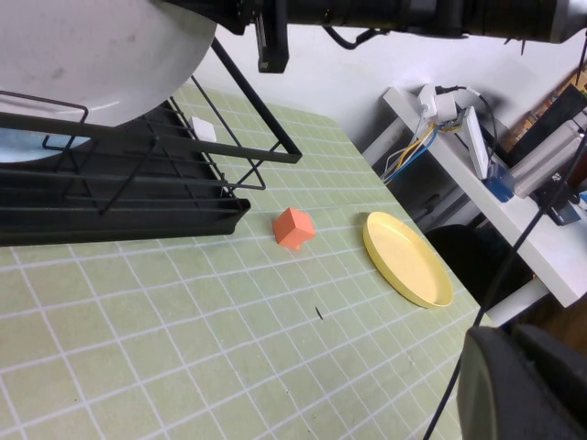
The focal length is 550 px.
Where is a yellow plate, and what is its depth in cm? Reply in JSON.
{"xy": [406, 258], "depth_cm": 94.9}
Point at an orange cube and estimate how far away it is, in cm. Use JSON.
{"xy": [293, 228], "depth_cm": 70.2}
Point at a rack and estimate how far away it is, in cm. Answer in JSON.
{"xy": [119, 192], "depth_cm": 47.9}
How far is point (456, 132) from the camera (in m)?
1.350
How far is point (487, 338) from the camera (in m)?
0.103
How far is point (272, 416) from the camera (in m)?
0.509
